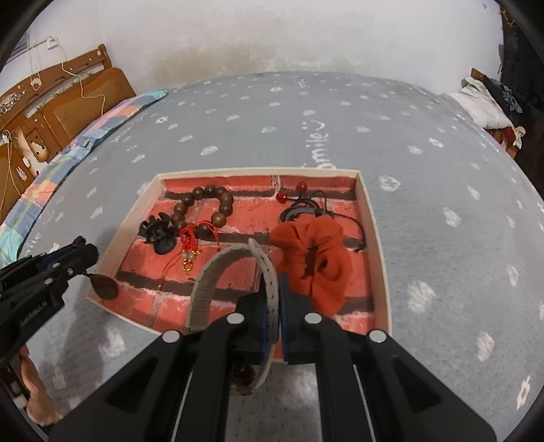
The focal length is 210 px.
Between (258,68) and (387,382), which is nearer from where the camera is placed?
(387,382)

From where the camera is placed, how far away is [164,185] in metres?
0.33

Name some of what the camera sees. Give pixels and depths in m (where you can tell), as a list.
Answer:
- brown teardrop pendant (103,286)
- grey bedspread (442,153): 0.363 m
- pale beige strap (217,272): 0.134 m
- red knotted cord charm (188,243)
- shallow cream-edged tray (369,217): 0.224 m
- orange scrunchie (316,254): 0.189 m

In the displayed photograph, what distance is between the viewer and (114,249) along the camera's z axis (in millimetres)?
232

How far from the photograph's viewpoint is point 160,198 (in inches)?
12.92

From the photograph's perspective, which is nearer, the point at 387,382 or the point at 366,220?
the point at 387,382

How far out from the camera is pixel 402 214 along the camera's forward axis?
0.26 m

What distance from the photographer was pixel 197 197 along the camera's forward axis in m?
0.30

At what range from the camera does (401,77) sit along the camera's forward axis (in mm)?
925

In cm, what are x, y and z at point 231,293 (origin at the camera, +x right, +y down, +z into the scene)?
(-4.3, 7.3, 20.9)

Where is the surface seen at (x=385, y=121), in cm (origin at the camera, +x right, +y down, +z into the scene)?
(31.4, -28.4, 47.1)

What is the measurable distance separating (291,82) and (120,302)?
101.3 cm

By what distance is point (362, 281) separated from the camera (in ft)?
0.66

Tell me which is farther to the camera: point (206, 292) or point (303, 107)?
point (303, 107)

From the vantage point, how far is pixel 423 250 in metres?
0.21

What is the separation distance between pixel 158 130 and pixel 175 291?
59.4 cm

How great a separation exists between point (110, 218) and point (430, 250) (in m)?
0.52

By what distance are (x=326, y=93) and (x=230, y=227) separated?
667 mm
